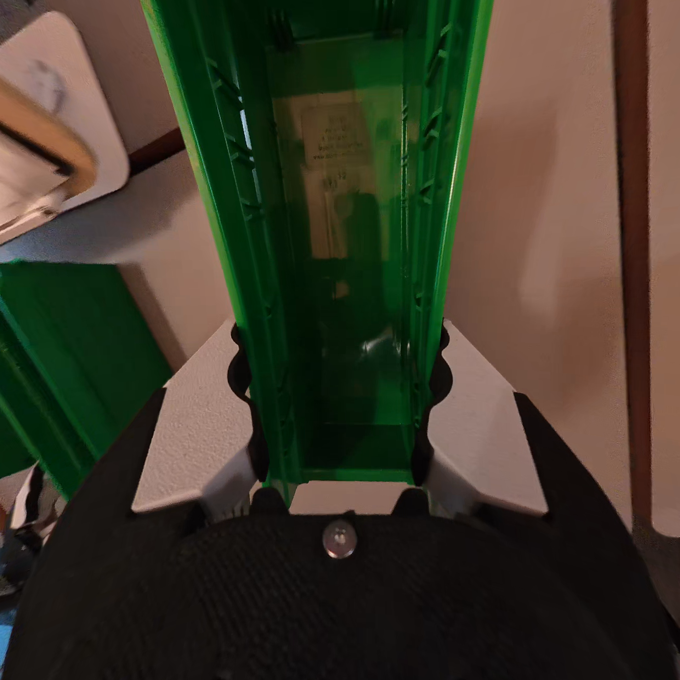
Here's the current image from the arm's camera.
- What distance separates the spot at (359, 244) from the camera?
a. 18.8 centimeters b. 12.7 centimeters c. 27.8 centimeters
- a. 18.8 centimeters
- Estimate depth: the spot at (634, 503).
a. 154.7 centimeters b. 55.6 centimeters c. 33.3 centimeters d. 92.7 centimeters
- c. 33.3 centimeters
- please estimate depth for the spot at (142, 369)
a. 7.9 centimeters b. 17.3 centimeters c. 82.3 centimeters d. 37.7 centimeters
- d. 37.7 centimeters
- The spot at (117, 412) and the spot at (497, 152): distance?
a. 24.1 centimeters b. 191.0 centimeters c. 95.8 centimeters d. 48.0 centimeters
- d. 48.0 centimeters
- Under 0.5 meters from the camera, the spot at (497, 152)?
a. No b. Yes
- b. Yes
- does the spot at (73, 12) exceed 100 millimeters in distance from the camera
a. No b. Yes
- b. Yes
